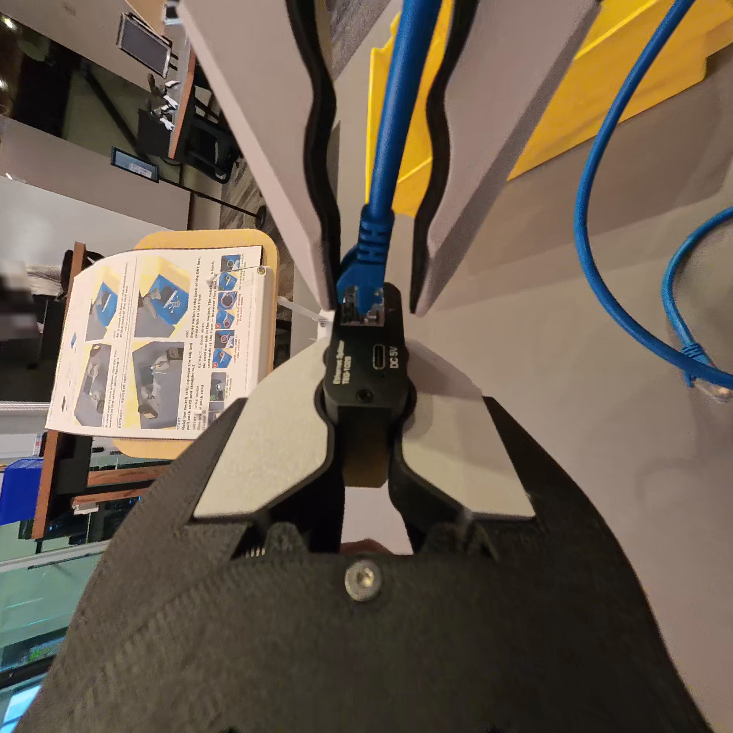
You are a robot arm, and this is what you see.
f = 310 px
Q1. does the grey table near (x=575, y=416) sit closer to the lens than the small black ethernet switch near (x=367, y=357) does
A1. no

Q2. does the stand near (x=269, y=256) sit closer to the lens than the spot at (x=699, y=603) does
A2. no

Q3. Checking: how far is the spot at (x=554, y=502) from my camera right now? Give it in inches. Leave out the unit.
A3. 2.5

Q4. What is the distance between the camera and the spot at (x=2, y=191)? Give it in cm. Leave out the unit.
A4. 329.1

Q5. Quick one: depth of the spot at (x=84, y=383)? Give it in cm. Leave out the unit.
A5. 48.0

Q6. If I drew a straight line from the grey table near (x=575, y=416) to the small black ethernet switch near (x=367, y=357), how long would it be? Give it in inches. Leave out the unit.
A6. 10.7

